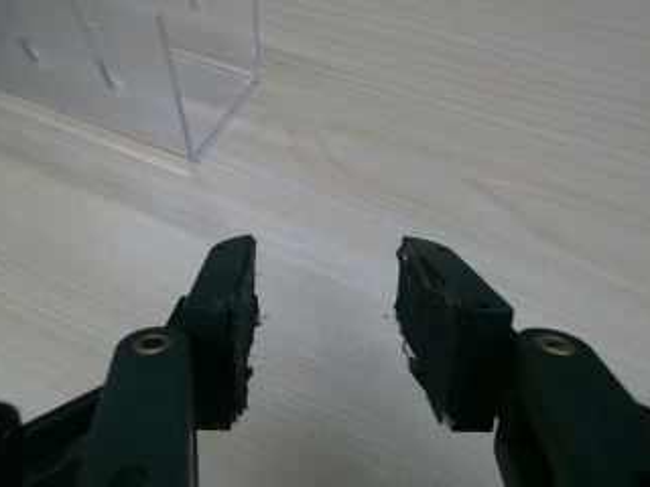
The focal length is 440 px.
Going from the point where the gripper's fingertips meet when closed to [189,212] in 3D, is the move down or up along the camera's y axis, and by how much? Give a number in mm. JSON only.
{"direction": "up", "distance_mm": 19}

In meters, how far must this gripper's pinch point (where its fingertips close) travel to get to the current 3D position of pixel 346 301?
0.053

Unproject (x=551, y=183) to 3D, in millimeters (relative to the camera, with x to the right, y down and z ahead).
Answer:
(101, -27, 206)

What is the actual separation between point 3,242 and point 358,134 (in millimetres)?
157

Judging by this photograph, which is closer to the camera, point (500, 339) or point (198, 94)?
point (500, 339)

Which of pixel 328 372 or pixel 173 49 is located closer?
pixel 328 372

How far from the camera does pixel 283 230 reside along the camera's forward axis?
0.177 m

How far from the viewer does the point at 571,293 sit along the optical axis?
0.176 meters

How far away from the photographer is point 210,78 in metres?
0.220

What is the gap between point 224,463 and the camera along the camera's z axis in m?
0.130

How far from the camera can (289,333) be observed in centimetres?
15.4

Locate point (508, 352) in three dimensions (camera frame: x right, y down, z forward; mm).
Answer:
(30, 18, 74)

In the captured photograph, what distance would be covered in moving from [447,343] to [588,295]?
12.6 cm

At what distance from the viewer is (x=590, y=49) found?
26.7 centimetres

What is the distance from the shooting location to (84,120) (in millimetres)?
197

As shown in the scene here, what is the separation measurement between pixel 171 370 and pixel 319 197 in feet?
0.435

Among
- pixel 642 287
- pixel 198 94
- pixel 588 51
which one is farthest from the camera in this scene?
pixel 588 51

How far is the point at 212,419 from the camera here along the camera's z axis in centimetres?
7.7

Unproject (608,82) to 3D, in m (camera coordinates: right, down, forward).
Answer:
(0.153, -0.088, 0.251)

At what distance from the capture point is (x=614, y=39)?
274mm

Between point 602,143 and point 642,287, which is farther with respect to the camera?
point 602,143

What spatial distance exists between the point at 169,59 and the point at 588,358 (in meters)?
0.142

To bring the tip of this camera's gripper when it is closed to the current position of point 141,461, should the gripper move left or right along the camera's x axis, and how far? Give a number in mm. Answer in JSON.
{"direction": "left", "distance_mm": 20}

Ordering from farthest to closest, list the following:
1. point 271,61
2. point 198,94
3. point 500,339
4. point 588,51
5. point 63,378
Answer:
point 588,51 → point 271,61 → point 198,94 → point 63,378 → point 500,339

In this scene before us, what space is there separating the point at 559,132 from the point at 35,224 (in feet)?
0.790

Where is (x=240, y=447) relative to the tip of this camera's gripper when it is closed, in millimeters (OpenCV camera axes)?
(-26, 56, 20)

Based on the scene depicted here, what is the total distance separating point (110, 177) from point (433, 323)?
0.155 meters
